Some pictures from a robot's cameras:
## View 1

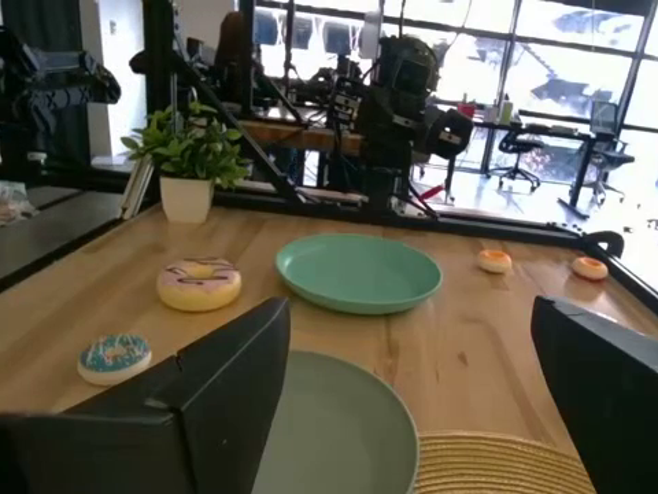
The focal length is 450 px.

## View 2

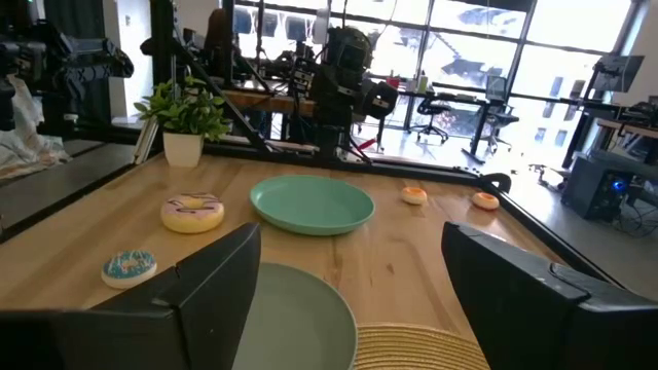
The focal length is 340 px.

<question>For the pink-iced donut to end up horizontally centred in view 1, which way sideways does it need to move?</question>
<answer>right</answer>
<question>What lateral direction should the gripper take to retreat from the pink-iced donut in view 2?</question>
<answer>right</answer>
